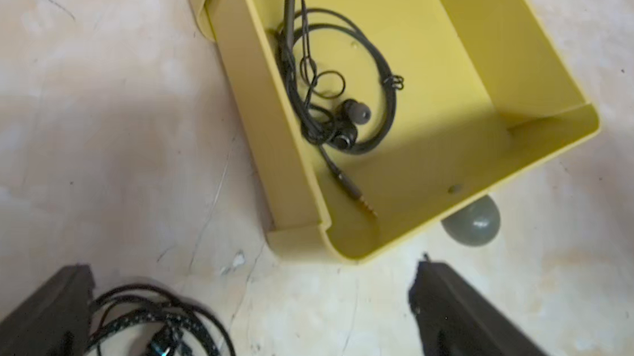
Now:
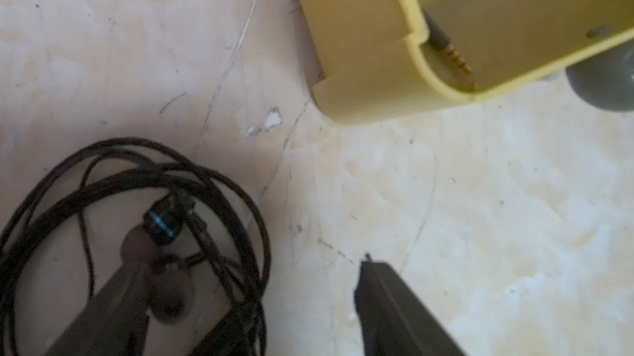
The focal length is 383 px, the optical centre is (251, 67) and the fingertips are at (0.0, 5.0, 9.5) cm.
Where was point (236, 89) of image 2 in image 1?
[212, 238]
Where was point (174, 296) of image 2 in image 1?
out of view
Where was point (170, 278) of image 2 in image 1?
out of view
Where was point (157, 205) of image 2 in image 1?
[156, 336]
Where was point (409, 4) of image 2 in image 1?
[319, 203]
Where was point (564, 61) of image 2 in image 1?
[429, 222]
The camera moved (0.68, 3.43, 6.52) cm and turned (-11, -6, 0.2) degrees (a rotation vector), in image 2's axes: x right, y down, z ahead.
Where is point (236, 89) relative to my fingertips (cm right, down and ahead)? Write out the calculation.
Same point in image 1: (212, 238)
Lens distortion: small, but non-square pixels can throw off triangulation
Depth by eye ≈ 13.6 cm
Right of the camera = (x - centre x) × depth / focal length = (236 - 251) × 13.6 / 383 = -0.5 cm
Down from the camera = (y - centre y) × depth / focal length = (89 - 67) × 13.6 / 383 = 0.8 cm
Offset = (right, down, depth) - fingertips = (-0.5, 0.8, 13.6) - (0.0, 5.0, 9.5) = (-0.5, -4.2, 4.1) cm
Between the fingers? no
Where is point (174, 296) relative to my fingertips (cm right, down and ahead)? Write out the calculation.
Same point in image 1: out of view, so can't triangulate
Depth by eye ≈ 10.1 cm
Right of the camera ≈ -2.1 cm
Down from the camera ≈ 5.7 cm
Offset = (right, down, depth) - fingertips = (-2.1, 5.7, 10.1) - (0.0, 5.0, 9.5) = (-2.1, 0.7, 0.6) cm
Between the fingers? maybe
